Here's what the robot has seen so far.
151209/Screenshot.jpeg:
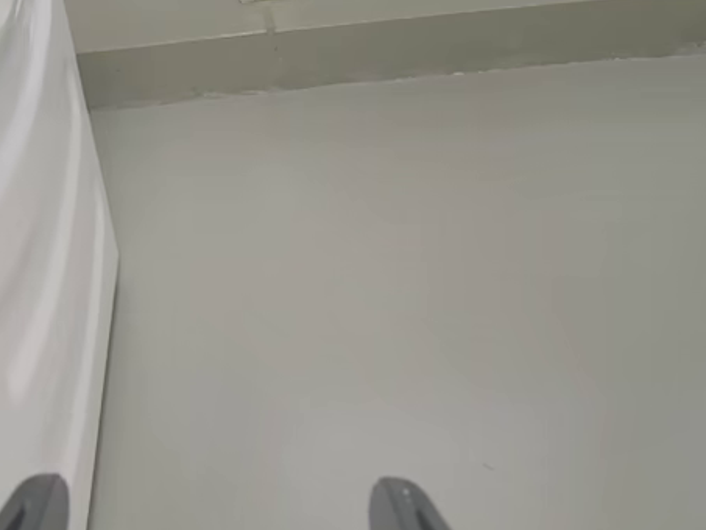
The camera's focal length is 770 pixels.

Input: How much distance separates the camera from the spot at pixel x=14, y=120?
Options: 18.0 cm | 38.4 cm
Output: 38.4 cm
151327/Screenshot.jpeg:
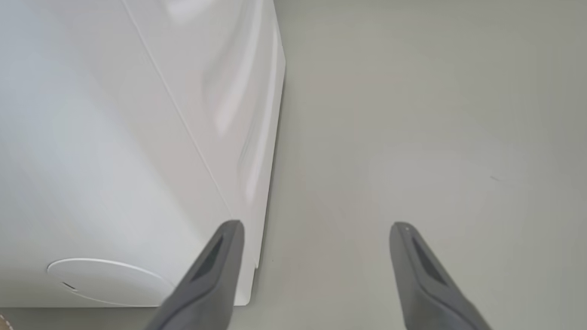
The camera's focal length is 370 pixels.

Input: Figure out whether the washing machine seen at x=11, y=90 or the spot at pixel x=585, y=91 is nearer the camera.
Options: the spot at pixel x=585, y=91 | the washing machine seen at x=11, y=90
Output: the washing machine seen at x=11, y=90
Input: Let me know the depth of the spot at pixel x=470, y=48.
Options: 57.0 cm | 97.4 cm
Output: 57.0 cm
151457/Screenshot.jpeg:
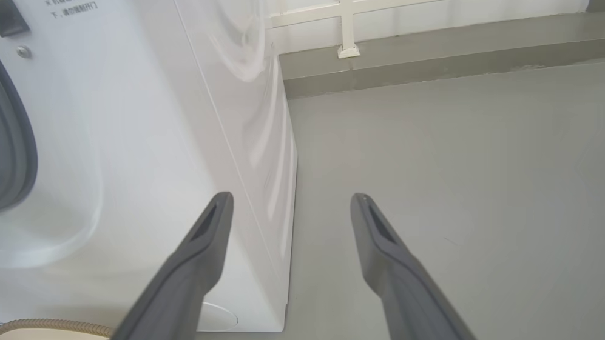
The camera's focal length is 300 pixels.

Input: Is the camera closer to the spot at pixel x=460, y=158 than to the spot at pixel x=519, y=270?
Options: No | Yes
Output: No
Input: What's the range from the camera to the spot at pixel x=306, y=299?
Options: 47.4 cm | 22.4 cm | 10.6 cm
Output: 47.4 cm
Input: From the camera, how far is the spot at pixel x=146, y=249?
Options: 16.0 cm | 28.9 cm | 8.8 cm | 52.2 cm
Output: 28.9 cm
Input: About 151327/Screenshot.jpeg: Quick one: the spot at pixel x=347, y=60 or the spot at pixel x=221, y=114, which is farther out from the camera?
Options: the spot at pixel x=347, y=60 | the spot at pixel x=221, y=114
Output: the spot at pixel x=347, y=60
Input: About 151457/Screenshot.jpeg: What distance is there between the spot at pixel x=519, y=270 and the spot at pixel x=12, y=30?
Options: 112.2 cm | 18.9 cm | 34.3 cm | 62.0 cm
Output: 62.0 cm
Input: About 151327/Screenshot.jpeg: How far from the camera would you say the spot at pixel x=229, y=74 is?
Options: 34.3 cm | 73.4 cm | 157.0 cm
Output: 34.3 cm
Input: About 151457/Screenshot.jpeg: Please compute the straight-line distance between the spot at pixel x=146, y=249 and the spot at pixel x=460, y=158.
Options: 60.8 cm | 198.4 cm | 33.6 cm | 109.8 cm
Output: 60.8 cm
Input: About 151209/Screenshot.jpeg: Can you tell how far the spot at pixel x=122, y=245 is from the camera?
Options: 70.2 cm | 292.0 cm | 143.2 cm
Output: 70.2 cm
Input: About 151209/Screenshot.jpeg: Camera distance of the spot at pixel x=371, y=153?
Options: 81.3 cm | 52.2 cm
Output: 81.3 cm
